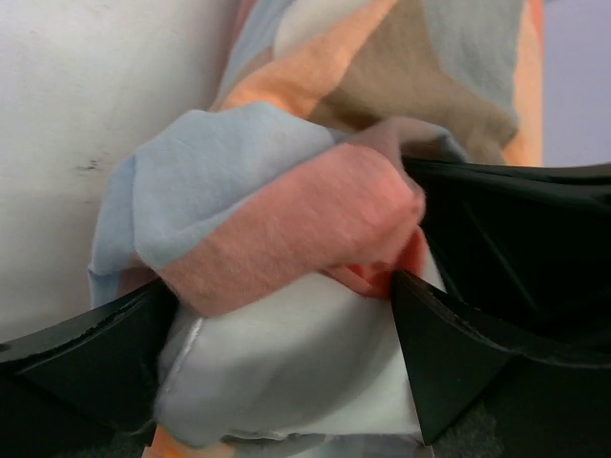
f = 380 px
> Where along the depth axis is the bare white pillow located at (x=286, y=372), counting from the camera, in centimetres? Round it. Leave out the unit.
13
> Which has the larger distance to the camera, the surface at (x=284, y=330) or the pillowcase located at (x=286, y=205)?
surface at (x=284, y=330)
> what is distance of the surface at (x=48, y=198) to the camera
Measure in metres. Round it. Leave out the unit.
0.18
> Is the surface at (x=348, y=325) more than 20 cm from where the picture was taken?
nope
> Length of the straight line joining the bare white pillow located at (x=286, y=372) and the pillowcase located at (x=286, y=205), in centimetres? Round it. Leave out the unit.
6
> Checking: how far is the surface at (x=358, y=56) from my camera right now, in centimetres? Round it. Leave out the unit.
14
